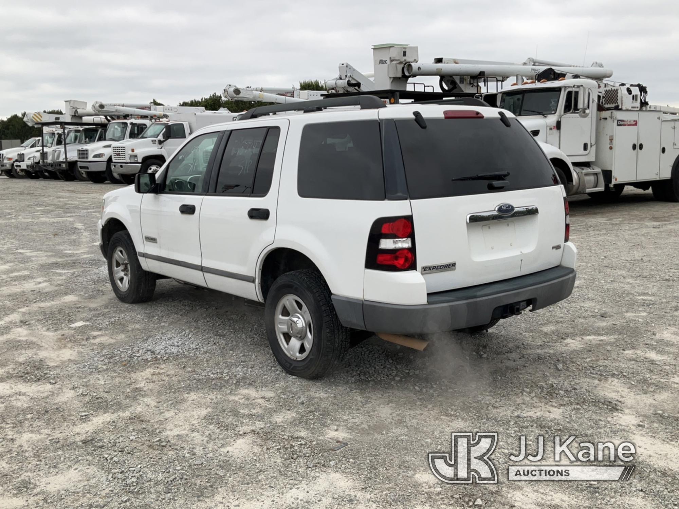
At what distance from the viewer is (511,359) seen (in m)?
5.04

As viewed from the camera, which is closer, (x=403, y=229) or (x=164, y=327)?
(x=403, y=229)

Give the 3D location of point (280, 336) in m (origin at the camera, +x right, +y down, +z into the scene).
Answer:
(-0.42, 0.58, 4.71)

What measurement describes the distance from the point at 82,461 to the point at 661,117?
14.5 metres

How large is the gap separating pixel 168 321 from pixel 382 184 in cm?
315

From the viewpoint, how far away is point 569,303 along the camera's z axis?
659 centimetres

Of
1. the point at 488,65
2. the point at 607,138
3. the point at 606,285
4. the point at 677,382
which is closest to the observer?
the point at 677,382

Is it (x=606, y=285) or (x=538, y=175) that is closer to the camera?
(x=538, y=175)

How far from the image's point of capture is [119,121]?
85.8ft

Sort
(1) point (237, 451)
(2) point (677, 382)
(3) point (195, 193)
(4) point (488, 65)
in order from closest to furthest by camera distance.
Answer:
1. (1) point (237, 451)
2. (2) point (677, 382)
3. (3) point (195, 193)
4. (4) point (488, 65)

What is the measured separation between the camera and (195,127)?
2406cm

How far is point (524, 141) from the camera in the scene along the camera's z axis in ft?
15.4

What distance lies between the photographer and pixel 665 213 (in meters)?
13.7

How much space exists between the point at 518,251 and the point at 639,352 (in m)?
1.54

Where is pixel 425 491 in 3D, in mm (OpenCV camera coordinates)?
(411, 1139, 3191)

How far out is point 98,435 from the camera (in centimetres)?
386

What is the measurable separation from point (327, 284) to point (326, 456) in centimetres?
117

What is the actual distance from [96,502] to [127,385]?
1529 millimetres

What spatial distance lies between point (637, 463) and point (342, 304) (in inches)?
72.0

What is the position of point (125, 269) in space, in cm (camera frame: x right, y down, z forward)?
(-222, 16, 689)

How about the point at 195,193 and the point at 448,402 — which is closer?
the point at 448,402

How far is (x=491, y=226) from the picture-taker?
4242mm

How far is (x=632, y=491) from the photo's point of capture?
316 centimetres
